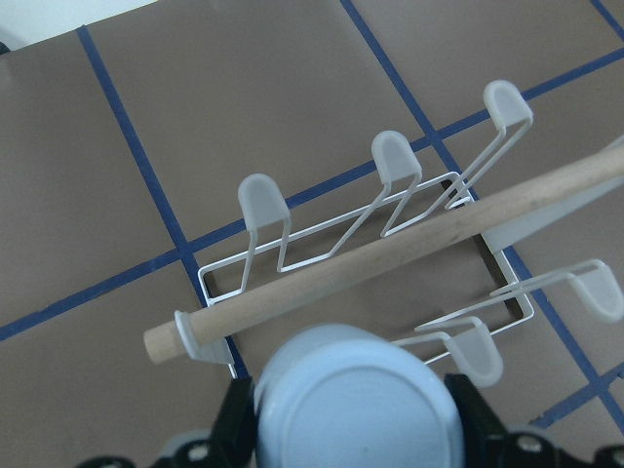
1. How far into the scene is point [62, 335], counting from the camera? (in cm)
33.7cm
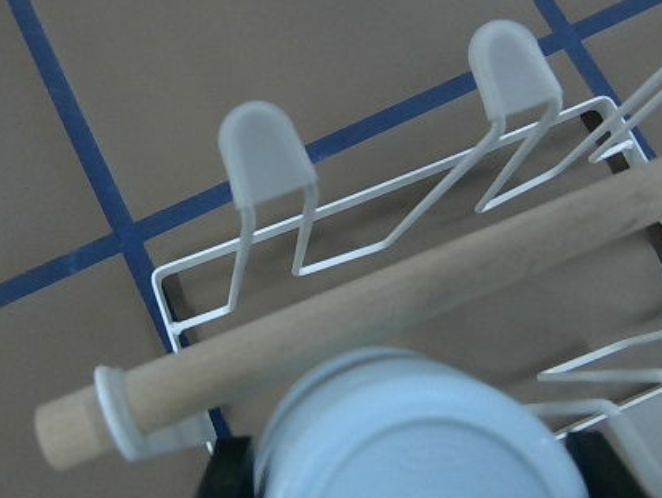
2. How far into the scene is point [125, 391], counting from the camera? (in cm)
15.0cm
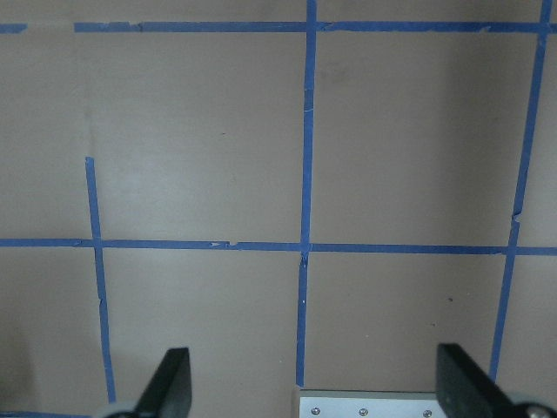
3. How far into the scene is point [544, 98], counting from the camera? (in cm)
42.9cm
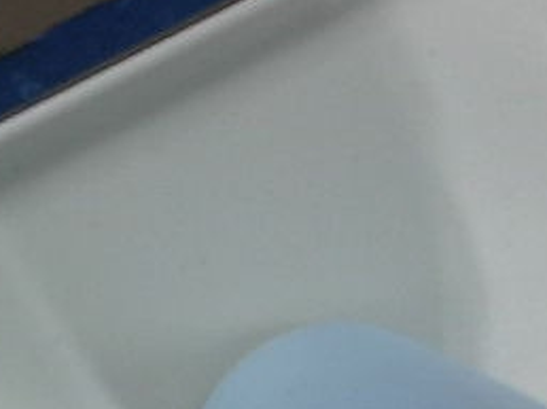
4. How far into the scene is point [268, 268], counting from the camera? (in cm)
19.5cm
